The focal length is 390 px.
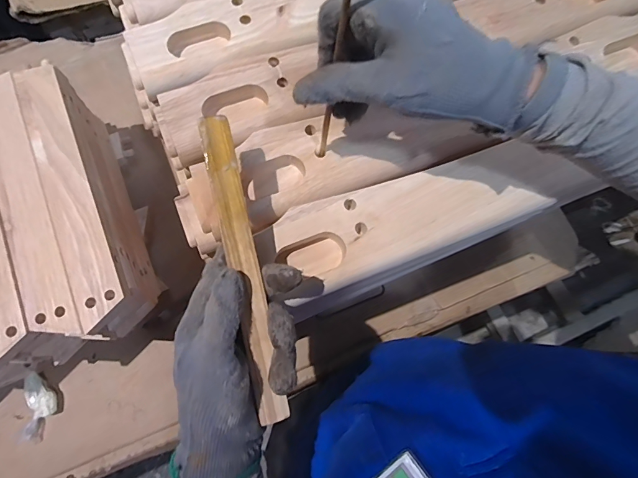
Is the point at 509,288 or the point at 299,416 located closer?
the point at 299,416

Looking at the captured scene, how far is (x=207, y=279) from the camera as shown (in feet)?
0.858

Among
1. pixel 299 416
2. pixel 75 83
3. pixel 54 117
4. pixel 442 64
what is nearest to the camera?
pixel 442 64

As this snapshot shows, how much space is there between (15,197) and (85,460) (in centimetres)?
33.3

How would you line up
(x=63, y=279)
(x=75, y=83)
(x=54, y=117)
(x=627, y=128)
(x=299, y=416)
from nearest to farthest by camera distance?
(x=627, y=128), (x=63, y=279), (x=54, y=117), (x=299, y=416), (x=75, y=83)

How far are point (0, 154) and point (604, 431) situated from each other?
20.38 inches

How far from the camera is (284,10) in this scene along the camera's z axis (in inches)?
14.30

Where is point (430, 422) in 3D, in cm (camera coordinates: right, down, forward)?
(7.3, 12.2, 27.0)

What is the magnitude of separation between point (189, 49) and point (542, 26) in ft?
1.122

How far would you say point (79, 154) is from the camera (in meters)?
0.373

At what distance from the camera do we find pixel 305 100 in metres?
0.253

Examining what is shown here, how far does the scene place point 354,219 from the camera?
322 millimetres

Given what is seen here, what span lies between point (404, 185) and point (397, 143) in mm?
40

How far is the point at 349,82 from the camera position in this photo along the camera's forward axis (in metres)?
0.240

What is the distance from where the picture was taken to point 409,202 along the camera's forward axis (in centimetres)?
33.3

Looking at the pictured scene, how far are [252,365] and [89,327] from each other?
17.8cm

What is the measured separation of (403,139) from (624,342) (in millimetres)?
1317

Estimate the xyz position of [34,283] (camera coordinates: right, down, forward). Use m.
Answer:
(-0.264, 0.041, 0.335)

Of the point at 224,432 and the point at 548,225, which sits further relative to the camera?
the point at 548,225

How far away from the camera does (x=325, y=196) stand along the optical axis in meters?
0.329

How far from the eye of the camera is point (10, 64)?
21.83 inches

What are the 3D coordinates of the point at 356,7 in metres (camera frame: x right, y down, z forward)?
(0.019, -0.126, 0.215)

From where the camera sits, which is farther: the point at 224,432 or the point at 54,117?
the point at 54,117
